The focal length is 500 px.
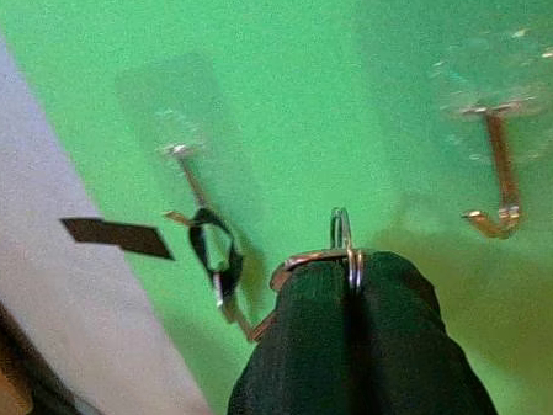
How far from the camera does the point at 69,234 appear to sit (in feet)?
0.979

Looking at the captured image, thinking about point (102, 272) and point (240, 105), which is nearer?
point (240, 105)

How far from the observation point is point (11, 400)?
611mm

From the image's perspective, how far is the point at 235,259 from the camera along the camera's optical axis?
0.164m

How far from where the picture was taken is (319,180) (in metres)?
0.129

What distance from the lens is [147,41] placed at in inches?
5.82

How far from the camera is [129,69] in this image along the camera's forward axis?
0.162 m

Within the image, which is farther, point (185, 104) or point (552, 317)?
point (185, 104)

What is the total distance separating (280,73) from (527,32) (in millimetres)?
56

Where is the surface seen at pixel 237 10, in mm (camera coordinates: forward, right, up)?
(119, -9, 46)

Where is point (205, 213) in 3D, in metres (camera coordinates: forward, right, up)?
(0.168, -0.024, -0.002)

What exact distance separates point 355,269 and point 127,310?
0.240 metres

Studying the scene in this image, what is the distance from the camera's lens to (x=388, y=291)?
0.080m

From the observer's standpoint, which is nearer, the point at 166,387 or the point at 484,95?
the point at 484,95

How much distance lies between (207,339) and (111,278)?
3.28 inches

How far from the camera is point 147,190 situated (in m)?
0.197

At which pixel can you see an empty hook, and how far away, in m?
(506,182), 0.095 m

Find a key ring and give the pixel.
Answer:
[341, 246]
